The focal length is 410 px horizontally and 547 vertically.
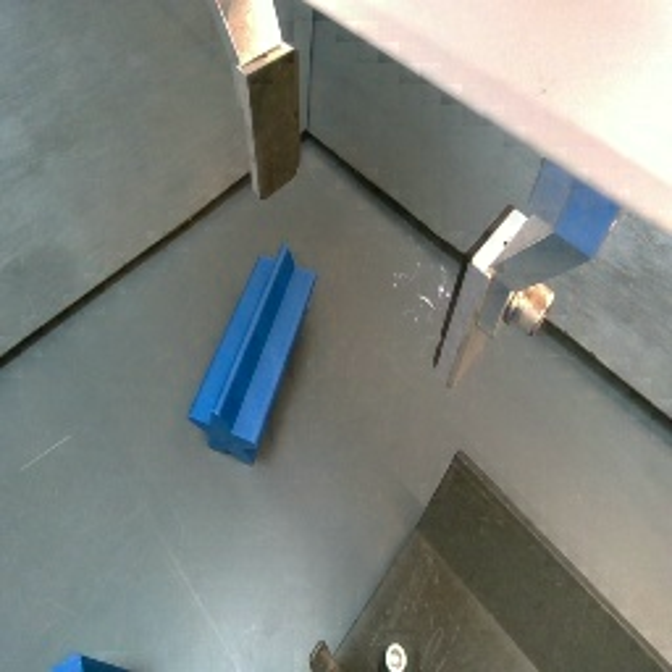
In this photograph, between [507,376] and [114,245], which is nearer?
[507,376]

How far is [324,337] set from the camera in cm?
28.7

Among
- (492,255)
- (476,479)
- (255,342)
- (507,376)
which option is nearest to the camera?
(492,255)

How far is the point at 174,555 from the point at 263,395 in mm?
80

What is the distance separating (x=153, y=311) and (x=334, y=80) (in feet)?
0.724

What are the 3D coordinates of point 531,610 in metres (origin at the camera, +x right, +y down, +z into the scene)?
(0.095, 0.095, 0.191)

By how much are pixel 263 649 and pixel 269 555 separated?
3.4 centimetres

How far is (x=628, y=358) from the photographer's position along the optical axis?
0.258m

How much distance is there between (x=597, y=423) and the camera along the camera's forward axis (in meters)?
0.256

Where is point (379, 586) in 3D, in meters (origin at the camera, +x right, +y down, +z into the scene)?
(0.026, 0.095, 0.208)

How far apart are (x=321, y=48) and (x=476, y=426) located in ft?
0.947

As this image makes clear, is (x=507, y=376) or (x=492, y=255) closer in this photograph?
(x=492, y=255)

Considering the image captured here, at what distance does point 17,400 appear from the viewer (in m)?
0.266

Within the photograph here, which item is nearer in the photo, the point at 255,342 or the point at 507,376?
the point at 255,342

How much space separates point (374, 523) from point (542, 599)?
8.5 cm

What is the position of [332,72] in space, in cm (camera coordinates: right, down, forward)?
(0.4, -18.2, 37.1)

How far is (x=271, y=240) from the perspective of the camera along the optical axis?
331 millimetres

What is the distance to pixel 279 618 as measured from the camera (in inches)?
8.18

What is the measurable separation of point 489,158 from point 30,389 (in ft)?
1.118

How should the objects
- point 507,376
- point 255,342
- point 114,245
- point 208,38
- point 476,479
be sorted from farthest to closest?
point 208,38 > point 114,245 > point 507,376 > point 255,342 > point 476,479

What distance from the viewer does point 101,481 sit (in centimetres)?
24.1

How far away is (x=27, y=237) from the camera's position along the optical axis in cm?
27.7

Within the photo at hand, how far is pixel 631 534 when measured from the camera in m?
0.225
